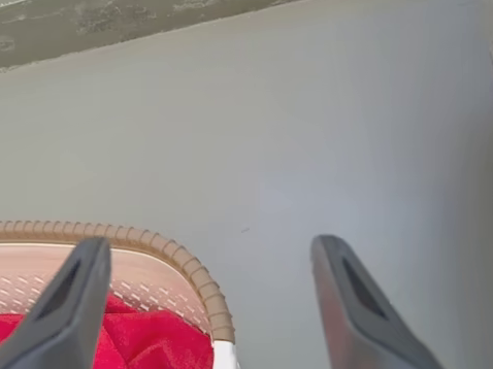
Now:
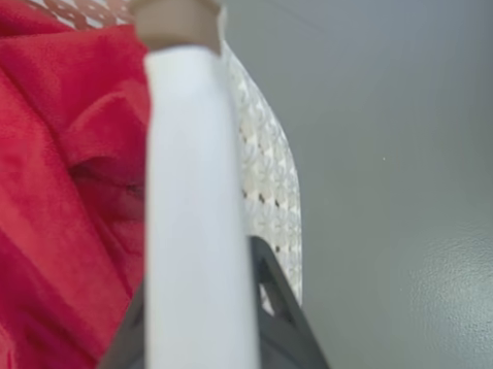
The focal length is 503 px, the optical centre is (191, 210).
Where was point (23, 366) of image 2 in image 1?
moved
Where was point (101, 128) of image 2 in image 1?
moved
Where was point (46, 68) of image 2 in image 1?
moved
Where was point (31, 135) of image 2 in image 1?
moved
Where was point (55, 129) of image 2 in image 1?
moved
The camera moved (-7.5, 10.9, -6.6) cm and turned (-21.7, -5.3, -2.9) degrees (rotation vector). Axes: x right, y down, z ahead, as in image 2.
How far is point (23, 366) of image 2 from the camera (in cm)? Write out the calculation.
Match in image 1: it moved, so can't triangulate
Depth by eye ≈ 12.7 cm
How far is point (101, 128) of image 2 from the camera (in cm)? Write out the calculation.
Match in image 1: it moved, so can't triangulate
Depth by eye ≈ 14.4 cm
